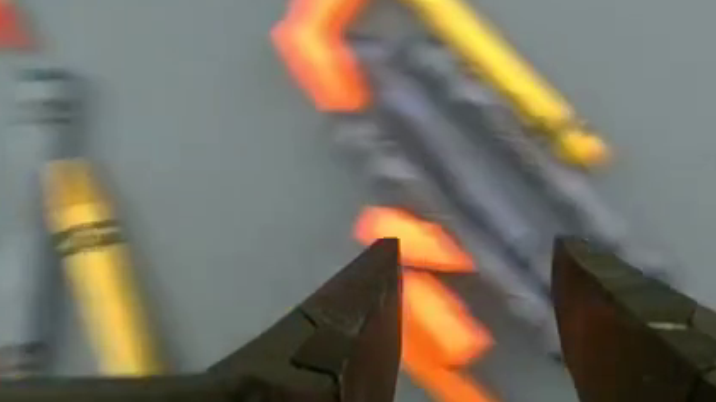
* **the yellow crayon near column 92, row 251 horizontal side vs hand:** left
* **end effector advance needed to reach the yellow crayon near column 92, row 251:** 0.025 metres
